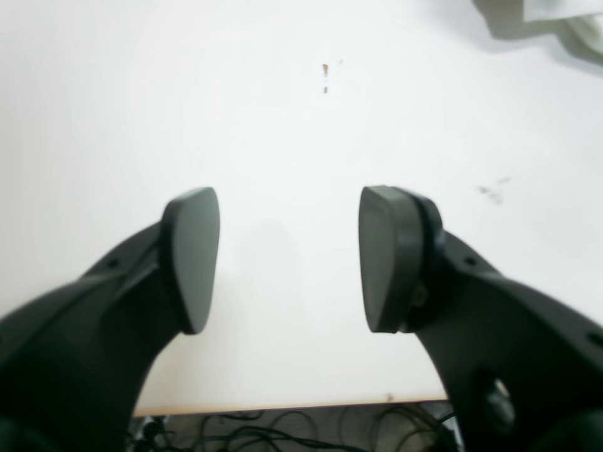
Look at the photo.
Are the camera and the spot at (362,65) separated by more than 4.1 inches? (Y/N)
Y
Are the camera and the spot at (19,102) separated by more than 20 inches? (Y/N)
N
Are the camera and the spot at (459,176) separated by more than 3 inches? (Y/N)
Y
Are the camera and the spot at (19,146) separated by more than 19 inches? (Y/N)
N
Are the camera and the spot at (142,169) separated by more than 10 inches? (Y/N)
N
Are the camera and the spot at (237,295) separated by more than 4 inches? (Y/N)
Y
